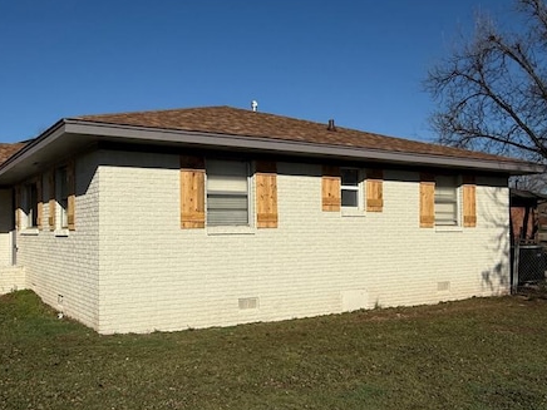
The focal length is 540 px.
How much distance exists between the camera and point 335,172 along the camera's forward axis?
1012 cm

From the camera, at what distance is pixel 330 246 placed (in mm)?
9927

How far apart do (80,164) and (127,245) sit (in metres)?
1.72

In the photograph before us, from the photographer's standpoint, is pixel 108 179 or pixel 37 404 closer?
pixel 37 404

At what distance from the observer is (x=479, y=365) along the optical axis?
641 cm

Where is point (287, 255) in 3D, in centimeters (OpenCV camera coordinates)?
(24, 87, 940)

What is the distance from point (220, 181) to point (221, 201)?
0.33 m

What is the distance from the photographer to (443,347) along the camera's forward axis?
725 cm

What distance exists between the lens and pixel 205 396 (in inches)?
195

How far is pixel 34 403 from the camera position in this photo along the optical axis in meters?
4.64

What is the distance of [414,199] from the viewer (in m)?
11.3

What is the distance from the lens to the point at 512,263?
13.5m

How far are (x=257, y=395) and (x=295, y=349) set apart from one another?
2013 millimetres

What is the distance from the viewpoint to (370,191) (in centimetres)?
1060

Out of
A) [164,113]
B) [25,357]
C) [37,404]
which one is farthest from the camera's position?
[164,113]

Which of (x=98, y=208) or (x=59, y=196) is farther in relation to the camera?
(x=59, y=196)

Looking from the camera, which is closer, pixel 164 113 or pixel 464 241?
pixel 164 113

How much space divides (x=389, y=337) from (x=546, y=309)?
484 centimetres

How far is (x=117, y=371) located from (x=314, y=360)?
2.31 metres

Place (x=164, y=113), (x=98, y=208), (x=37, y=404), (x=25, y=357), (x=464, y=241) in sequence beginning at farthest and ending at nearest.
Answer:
(x=464, y=241)
(x=164, y=113)
(x=98, y=208)
(x=25, y=357)
(x=37, y=404)

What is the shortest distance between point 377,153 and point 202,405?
21.3 ft

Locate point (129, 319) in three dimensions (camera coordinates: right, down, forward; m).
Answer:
(-2.11, 1.67, 7.70)

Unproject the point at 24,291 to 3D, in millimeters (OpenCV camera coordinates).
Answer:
(-5583, 1938, 11601)
